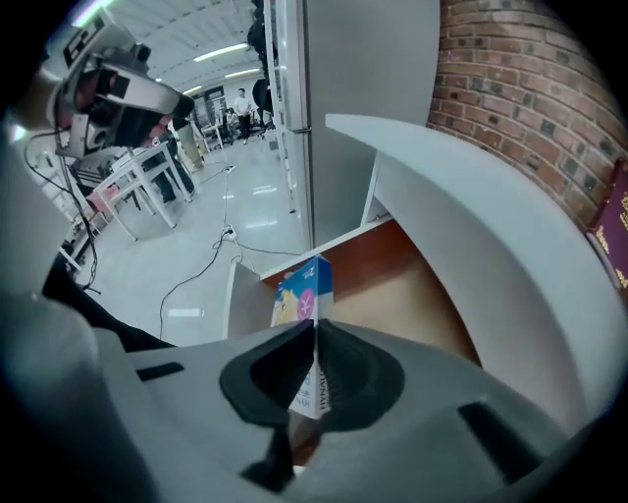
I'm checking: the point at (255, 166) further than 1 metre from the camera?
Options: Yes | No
Yes
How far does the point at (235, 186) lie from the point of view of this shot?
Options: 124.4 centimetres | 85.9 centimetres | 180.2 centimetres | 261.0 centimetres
180.2 centimetres
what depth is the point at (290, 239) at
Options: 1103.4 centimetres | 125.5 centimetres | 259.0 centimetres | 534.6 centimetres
125.5 centimetres
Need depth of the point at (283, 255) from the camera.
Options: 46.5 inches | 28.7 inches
46.5 inches
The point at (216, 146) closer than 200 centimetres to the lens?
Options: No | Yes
No
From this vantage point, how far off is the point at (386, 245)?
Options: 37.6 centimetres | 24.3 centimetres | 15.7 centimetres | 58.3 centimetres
24.3 centimetres
